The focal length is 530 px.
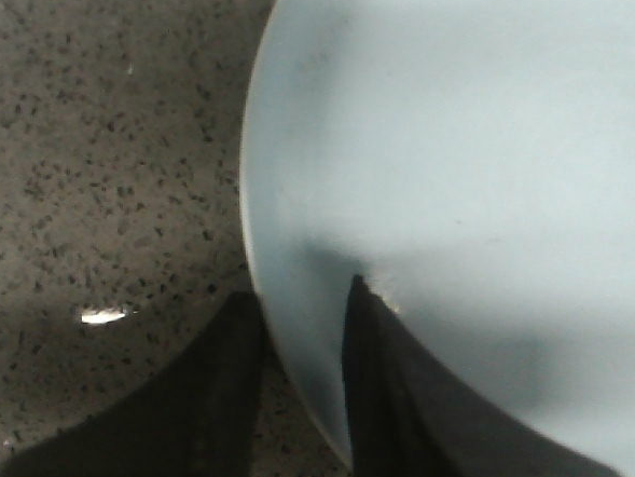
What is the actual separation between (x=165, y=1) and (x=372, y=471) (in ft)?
0.368

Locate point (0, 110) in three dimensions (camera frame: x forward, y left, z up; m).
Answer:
(0.123, 0.075, 0.030)

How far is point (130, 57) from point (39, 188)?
38 millimetres

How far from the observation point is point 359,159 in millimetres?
130

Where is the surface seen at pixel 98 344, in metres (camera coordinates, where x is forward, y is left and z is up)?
(0.127, 0.052, -0.025)

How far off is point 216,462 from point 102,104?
87mm

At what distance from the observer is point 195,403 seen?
76mm

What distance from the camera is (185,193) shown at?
128mm

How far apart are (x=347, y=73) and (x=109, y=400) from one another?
9.7cm

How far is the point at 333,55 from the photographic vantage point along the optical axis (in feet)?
0.417

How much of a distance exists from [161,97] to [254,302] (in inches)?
2.14

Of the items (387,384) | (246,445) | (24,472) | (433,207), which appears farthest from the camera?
(433,207)

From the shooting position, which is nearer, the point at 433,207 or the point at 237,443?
the point at 237,443

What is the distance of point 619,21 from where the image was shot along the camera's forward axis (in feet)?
0.441

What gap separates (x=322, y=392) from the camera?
0.130 meters

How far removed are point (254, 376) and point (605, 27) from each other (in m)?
0.122

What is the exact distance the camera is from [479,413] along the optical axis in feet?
0.254

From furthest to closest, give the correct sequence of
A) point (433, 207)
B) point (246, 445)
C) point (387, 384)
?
point (433, 207) > point (246, 445) > point (387, 384)

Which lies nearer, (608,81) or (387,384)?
(387,384)

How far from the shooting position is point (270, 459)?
13.2 cm

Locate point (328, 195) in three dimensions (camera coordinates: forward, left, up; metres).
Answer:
(0.129, -0.003, 0.010)

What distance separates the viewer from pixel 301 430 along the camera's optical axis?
13.2cm
